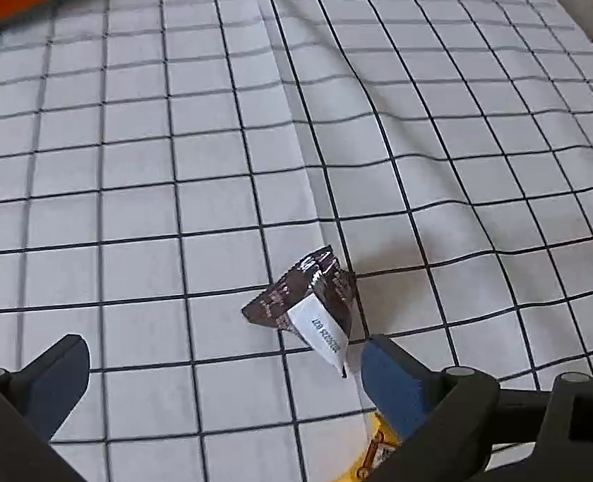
white label (x, y) ... (313, 305)
